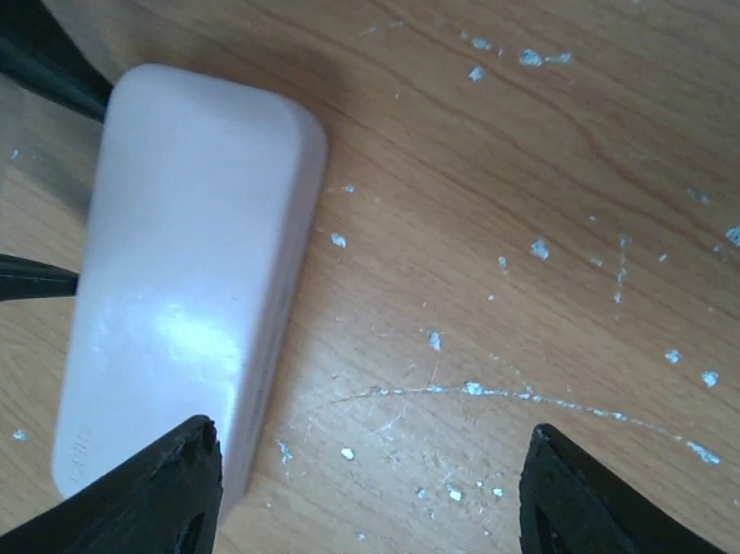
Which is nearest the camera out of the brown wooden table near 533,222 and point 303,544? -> the brown wooden table near 533,222
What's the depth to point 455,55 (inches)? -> about 6 in
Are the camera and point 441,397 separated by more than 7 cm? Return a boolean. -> true
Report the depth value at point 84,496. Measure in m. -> about 0.06 m
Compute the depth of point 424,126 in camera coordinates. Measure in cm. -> about 16 cm
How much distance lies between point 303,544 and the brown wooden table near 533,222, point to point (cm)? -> about 15 cm
